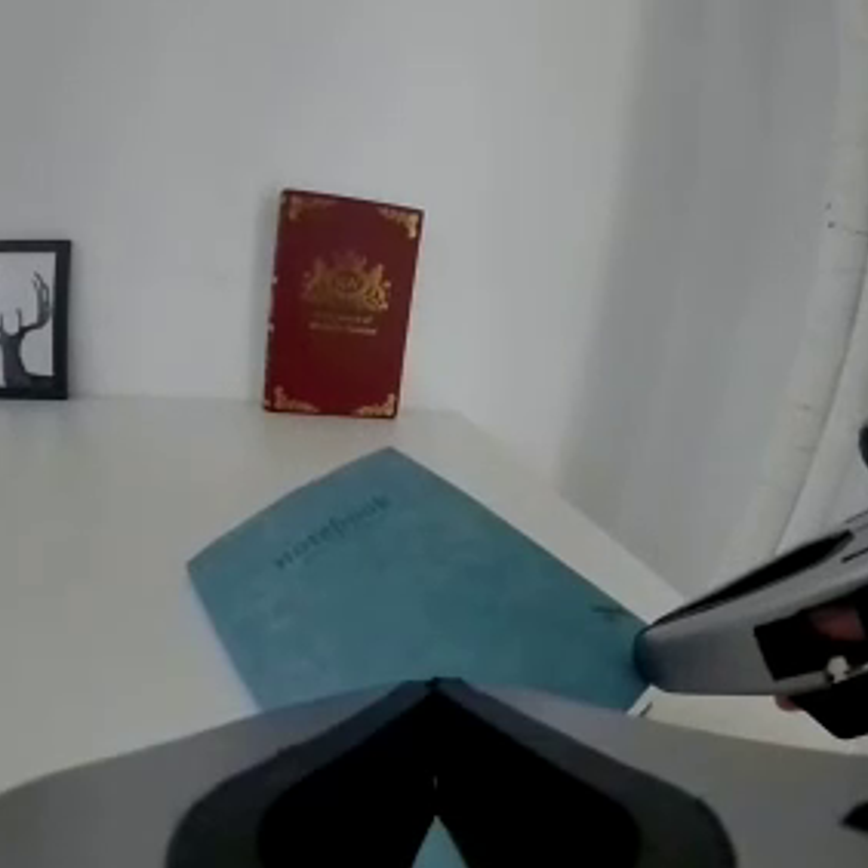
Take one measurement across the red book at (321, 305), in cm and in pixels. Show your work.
Actual span: about 16.7 cm
Edges: (273, 299), (408, 317)
Span in pixels = sqrt((408 - 273)^2 + (317 - 299)^2) = 136 px
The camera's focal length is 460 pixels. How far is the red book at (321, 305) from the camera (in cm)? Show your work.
Distance = focal length * actual span / span in pixels = 460 * 16.7 / 136 = 56.5 cm
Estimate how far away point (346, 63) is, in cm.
48.9
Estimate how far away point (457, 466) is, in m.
0.484
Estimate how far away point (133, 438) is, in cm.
42.8
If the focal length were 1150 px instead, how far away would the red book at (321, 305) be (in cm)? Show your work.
Distance = focal length * actual span / span in pixels = 1150 * 16.7 / 136 = 141.2 cm
